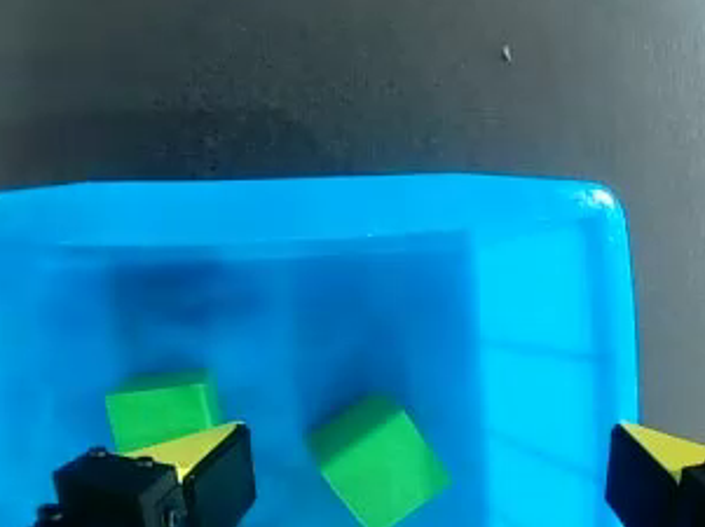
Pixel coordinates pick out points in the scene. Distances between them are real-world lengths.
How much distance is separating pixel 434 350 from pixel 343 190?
3.51 inches

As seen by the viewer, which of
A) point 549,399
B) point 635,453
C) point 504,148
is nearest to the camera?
point 635,453

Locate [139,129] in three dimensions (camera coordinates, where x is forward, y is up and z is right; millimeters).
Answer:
(157, 45, -76)

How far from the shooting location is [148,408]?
0.120 metres

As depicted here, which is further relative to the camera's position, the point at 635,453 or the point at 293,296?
the point at 293,296

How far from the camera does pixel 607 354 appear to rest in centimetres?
10.7

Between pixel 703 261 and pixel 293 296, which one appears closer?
pixel 293 296

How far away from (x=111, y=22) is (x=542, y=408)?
0.201 meters

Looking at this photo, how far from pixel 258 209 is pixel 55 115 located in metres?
0.118

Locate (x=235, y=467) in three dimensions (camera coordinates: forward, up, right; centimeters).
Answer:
(10.4, -4.6, -2.8)

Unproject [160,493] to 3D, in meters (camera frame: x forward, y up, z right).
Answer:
(0.072, -0.037, -0.033)

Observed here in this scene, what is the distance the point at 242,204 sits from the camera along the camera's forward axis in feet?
0.297

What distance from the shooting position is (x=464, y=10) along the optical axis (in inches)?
7.28

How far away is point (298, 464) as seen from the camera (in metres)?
0.155

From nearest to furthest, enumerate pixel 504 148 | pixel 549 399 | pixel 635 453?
pixel 635 453 < pixel 549 399 < pixel 504 148

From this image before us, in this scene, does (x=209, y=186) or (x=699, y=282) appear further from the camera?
(x=699, y=282)

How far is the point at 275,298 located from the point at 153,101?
8.1 centimetres

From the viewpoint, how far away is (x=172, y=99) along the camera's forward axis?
16.0 centimetres

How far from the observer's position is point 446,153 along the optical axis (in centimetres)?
17.9

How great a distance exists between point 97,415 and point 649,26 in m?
0.306

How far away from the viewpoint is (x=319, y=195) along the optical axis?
94 millimetres

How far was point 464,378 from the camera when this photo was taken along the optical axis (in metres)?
0.167

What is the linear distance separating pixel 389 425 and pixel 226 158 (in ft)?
0.330
